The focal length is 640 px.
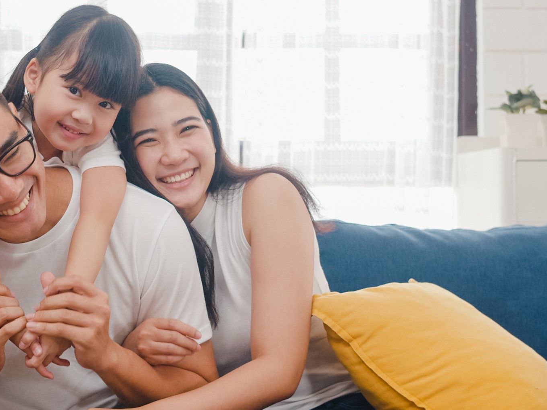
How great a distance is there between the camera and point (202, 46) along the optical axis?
2805mm

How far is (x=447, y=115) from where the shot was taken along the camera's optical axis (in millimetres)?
2957

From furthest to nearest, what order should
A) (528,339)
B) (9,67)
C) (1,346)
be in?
1. (9,67)
2. (528,339)
3. (1,346)

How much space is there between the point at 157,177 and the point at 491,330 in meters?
0.78

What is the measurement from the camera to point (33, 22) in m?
2.75

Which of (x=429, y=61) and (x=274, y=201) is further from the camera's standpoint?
(x=429, y=61)

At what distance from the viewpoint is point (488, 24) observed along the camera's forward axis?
2.97 metres

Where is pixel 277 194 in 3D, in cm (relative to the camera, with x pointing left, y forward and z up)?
(-1, 140, 2)

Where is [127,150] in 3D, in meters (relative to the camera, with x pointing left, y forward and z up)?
(0.33, 1.43, 0.12)

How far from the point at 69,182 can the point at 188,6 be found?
1.77m

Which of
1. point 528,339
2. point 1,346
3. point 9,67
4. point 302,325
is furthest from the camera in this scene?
point 9,67

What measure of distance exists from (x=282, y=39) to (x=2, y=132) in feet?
6.52

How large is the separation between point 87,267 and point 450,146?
2.22 meters

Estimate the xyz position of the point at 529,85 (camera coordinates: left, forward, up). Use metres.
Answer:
(-1.14, 2.93, 0.54)

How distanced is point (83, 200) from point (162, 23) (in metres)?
1.84

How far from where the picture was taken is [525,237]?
1774 mm

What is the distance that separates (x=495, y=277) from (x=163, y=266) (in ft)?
3.03

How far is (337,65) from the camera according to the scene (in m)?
2.89

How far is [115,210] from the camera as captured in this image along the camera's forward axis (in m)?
1.19

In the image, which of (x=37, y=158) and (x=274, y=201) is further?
(x=274, y=201)

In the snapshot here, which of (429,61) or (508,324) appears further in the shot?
(429,61)

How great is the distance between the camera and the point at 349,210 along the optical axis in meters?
2.94

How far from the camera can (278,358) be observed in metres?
1.22
